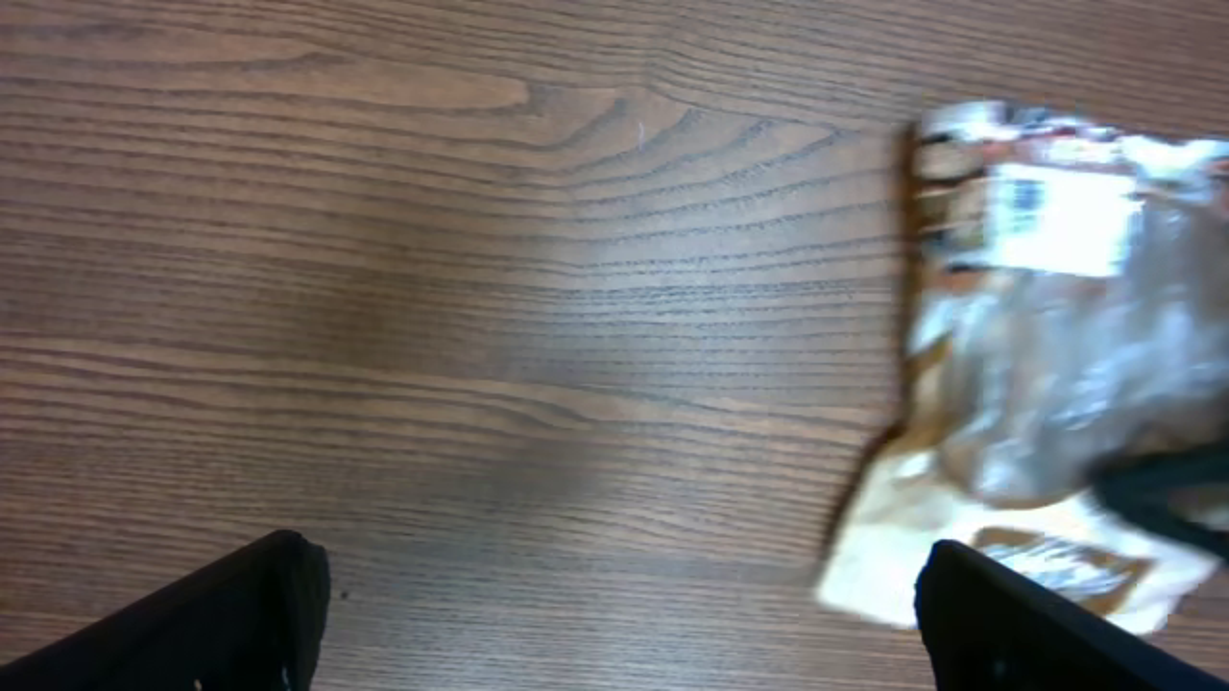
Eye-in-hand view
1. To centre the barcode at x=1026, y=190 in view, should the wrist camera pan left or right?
Right
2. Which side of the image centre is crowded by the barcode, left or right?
Right
